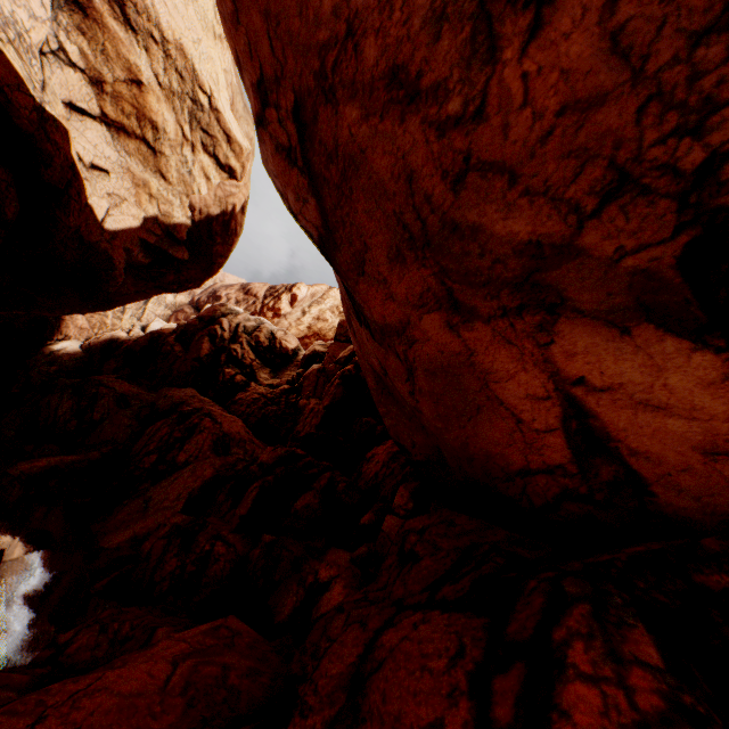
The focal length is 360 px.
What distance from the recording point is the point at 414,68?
463 cm

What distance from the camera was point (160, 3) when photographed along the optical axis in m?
15.2

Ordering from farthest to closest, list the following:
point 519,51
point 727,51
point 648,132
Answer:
point 519,51 > point 648,132 > point 727,51

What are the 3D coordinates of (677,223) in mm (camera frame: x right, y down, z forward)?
(3426, -1541, 3994)

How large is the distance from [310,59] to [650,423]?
24.4 feet

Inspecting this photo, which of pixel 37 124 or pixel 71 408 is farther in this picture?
pixel 71 408

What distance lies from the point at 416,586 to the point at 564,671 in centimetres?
390

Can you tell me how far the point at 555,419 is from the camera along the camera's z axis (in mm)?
6656

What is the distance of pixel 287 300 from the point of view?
41812 millimetres

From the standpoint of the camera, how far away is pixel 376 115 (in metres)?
5.18

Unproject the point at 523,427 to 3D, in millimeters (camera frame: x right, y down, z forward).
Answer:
(3140, 1249, 7203)

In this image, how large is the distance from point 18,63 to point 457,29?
14.1 metres

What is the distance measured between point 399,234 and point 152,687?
10.5 m

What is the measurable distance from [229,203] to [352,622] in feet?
79.1

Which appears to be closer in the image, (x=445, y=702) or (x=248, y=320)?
(x=445, y=702)

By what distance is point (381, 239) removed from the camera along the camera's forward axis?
6.59 m

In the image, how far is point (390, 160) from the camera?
5.47 m

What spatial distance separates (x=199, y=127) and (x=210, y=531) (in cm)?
2021

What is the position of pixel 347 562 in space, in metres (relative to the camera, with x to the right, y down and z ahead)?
(-0.55, 6.59, 12.16)

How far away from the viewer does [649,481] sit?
19.8 ft

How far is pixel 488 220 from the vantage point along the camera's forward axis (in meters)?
5.05

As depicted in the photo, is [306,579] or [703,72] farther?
[306,579]

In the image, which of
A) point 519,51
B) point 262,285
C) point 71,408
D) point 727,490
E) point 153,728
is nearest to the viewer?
point 519,51
